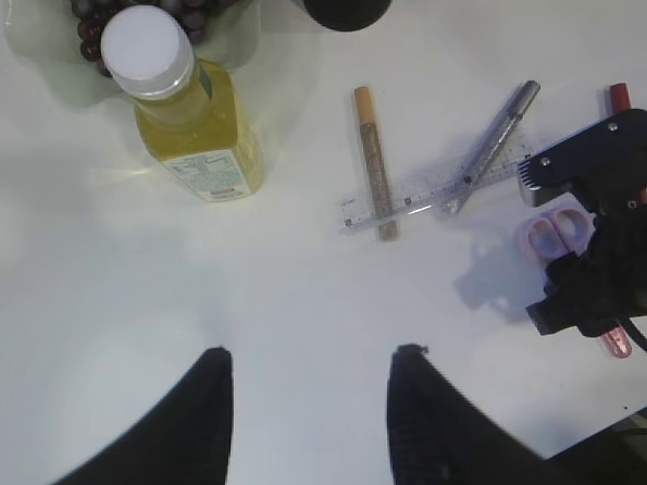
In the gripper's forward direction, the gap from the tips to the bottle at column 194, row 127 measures eight inches.
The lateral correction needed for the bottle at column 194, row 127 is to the left.
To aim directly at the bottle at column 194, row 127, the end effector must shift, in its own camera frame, up.
